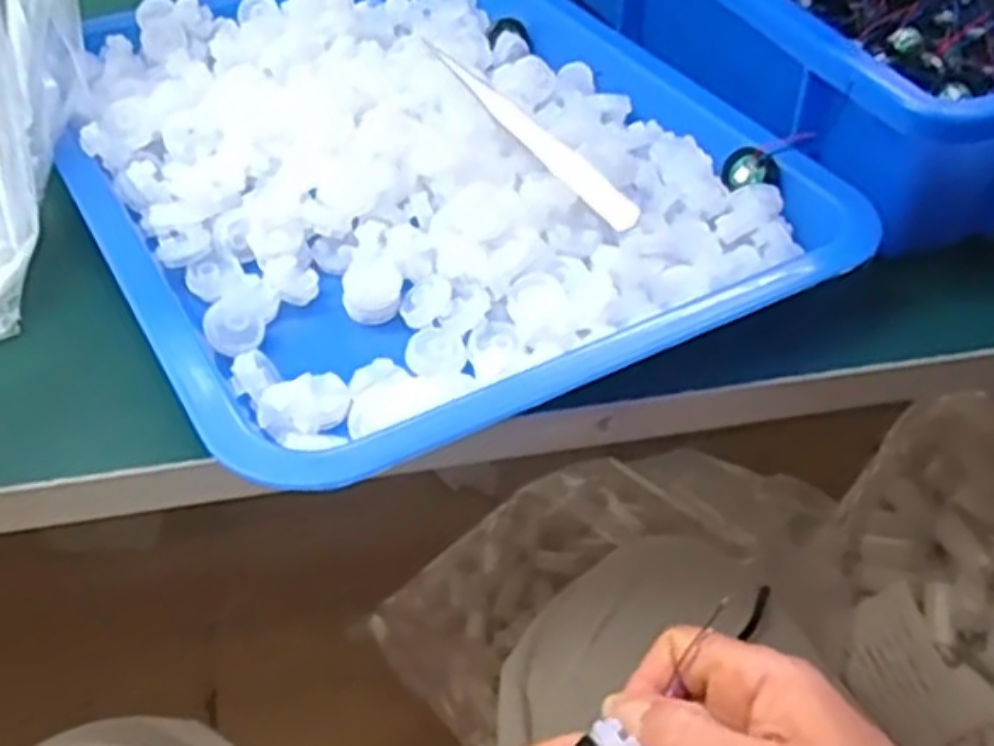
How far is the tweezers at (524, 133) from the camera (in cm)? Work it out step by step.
Edges: (429, 43), (633, 226)
Physical span across the line of sight: about 10.9 cm
Span in the image = sqrt((633 - 429)^2 + (226 - 43)^2) = 274 px
Focal length: about 1020 px
Depth = focal length * physical span / span in the image = 1020 * 10.9 / 274 = 40.6 cm
